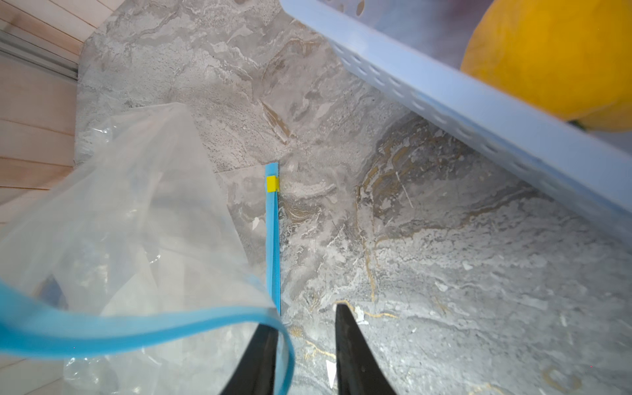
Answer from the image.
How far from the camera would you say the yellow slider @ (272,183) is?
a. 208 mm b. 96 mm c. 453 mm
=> a
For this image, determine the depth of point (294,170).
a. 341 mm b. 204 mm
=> b
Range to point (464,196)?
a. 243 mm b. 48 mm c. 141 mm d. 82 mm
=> c
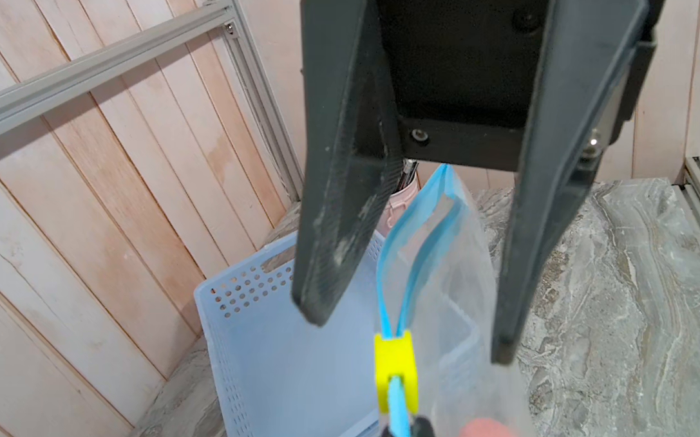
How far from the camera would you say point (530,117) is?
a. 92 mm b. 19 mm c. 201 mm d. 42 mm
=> a
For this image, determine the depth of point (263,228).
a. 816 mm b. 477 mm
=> a
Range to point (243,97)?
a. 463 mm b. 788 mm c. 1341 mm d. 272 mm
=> b
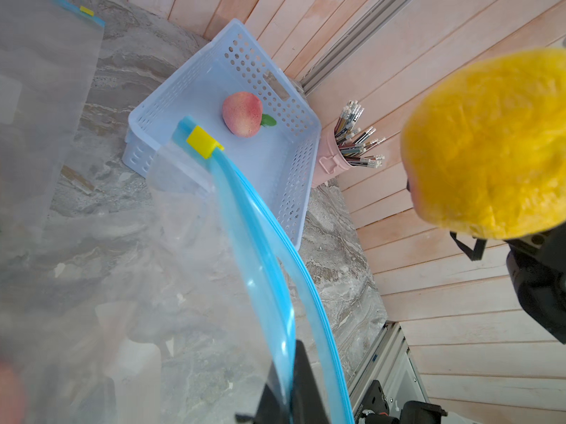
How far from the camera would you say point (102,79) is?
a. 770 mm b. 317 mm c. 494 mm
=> b
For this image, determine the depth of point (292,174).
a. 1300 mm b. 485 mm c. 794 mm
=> b
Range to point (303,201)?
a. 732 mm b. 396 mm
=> b
